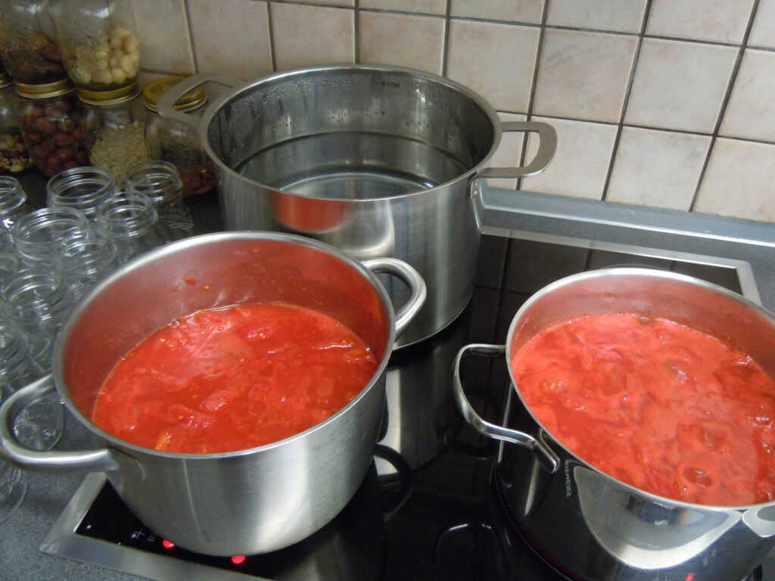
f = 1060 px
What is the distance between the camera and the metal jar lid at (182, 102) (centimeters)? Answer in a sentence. In camera coordinates, the metal jar lid at (182, 102) has a depth of 109.9 cm.
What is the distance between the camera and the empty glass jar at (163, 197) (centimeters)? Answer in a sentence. In camera coordinates, the empty glass jar at (163, 197) has a depth of 109.4 cm.
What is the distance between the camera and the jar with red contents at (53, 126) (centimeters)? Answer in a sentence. In camera coordinates, the jar with red contents at (53, 126) has a depth of 114.4 cm.
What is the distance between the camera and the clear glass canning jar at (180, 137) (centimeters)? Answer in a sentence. In camera coordinates, the clear glass canning jar at (180, 137) has a depth of 113.0 cm.
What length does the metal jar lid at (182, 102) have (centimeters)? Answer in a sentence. At full length, the metal jar lid at (182, 102) measures close to 6.7 cm.
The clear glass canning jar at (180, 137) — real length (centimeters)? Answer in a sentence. Based on the photo, the length of the clear glass canning jar at (180, 137) is estimated at 13.1 cm.
